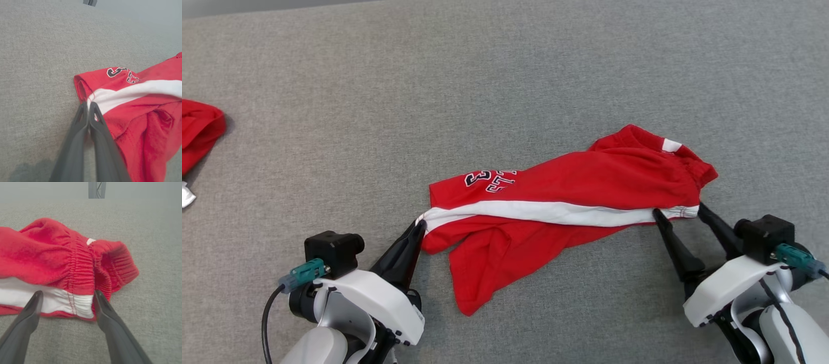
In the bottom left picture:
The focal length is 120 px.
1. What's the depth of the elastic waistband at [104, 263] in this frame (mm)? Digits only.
105
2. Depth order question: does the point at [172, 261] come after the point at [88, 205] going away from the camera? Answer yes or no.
no
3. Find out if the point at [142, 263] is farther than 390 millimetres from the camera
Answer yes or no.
no
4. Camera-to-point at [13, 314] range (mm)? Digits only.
109
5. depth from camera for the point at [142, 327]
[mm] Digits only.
110
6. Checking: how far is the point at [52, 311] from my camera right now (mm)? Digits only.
104
